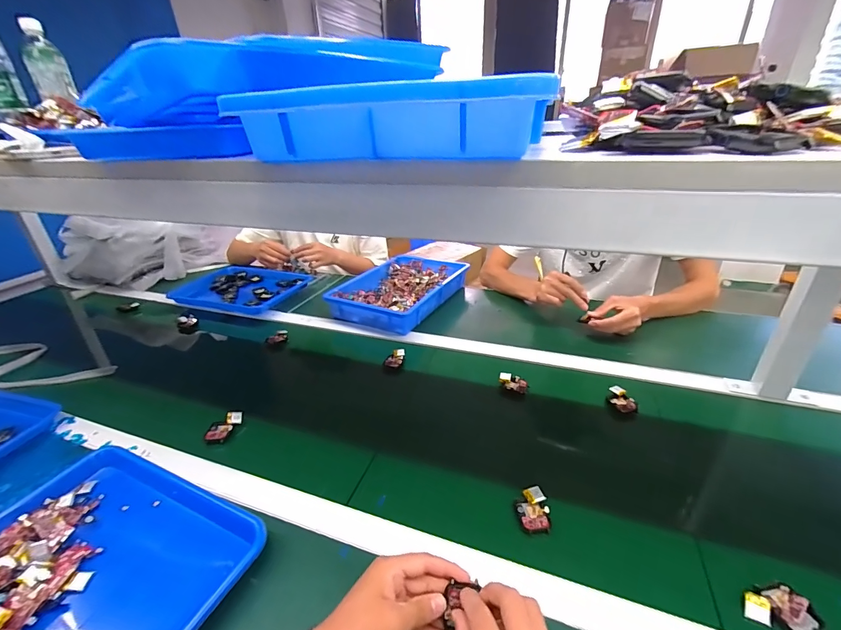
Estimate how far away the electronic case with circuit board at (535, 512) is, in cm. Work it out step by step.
Edges: (532, 485), (532, 533)
Physical span ~ 5.9 cm
Span in the image = 533 - 485 = 48 px
Focal length ~ 380 px
Depth = focal length * physical span / span in the image = 380 * 5.9 / 48 = 46.7 cm
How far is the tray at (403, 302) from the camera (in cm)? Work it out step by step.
Edges: (348, 321), (465, 263)
Physical span ~ 35.9 cm
Span in the image = sqrt((465 - 348)**2 + (321 - 263)**2) = 131 px
Depth = focal length * physical span / span in the image = 380 * 35.9 / 131 = 104.1 cm
